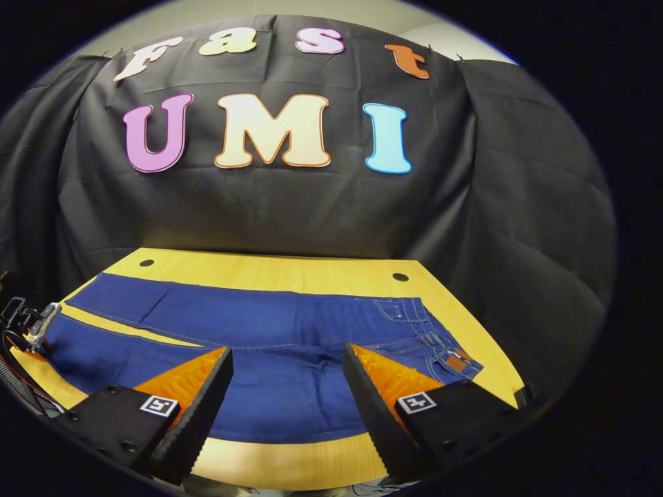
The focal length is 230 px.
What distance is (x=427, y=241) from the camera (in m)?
0.820

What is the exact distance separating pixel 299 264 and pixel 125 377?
55.8cm

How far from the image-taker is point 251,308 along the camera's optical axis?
420mm

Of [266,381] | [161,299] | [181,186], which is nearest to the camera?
[266,381]

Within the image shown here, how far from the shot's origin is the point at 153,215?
1.729ft

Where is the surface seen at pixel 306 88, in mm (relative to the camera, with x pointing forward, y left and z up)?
(501, 43, 550)

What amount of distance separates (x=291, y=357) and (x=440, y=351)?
0.915 feet

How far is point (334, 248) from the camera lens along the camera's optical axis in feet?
2.334

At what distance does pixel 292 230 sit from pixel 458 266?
79.3cm

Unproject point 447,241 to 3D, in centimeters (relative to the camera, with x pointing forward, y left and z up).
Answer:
(87.2, -51.3, 3.8)

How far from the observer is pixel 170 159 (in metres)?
0.468

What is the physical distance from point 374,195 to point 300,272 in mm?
354

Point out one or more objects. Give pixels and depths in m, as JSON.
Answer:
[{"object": "yellow wooden table", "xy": [274, 273], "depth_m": 0.584}]

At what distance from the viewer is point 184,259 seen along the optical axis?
575mm

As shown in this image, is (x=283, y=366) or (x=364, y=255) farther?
(x=364, y=255)

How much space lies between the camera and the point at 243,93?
0.461m

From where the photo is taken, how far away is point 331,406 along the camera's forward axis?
23.0cm

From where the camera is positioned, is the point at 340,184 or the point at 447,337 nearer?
the point at 447,337
